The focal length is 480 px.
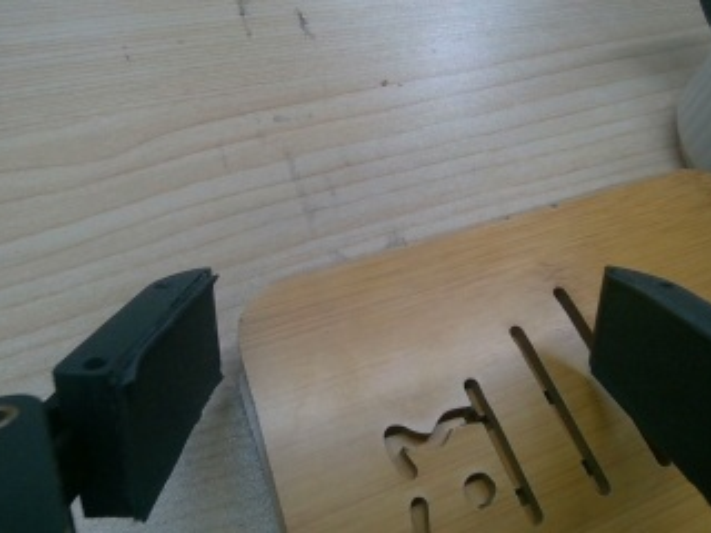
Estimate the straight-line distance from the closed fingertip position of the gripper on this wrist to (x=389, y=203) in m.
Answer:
0.037

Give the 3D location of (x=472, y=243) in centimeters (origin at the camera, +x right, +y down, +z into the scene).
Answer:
(2.9, -0.6, 11.9)

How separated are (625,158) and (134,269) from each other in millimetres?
152

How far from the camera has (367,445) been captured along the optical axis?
9.3 cm

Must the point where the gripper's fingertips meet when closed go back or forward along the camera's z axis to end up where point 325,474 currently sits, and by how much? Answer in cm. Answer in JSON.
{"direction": "back", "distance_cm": 2.4}

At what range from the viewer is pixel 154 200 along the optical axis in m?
0.135

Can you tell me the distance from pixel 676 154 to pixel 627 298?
10.7 centimetres

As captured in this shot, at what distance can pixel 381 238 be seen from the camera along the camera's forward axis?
0.438 feet

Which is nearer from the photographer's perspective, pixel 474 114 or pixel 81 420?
pixel 81 420

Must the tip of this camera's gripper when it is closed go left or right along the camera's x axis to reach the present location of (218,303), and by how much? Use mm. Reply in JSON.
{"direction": "left", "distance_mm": 44}

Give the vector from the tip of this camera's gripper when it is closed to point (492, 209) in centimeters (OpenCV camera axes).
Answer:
(3.0, -2.4, 2.8)

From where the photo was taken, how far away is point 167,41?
6.70 inches

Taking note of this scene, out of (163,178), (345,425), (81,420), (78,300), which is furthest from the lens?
(163,178)

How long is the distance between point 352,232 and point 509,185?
5.2 centimetres

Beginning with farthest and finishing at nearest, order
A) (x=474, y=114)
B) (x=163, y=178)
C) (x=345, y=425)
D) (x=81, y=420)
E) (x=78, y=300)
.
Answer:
(x=474, y=114)
(x=163, y=178)
(x=78, y=300)
(x=345, y=425)
(x=81, y=420)

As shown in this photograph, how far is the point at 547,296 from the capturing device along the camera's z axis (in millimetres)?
112

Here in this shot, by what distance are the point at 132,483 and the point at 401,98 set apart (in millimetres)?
139

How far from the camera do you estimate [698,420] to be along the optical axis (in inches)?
2.64

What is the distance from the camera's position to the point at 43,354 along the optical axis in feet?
0.364

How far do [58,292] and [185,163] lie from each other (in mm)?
50

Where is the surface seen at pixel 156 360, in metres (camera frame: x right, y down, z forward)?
(-0.029, 0.014, 0.070)

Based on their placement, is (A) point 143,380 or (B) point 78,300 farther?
(B) point 78,300

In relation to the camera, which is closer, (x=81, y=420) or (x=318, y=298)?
(x=81, y=420)

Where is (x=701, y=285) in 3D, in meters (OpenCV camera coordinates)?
(0.085, 0.005, 0.118)

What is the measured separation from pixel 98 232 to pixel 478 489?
112mm

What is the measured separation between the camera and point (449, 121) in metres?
0.159

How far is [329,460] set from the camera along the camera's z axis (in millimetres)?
91
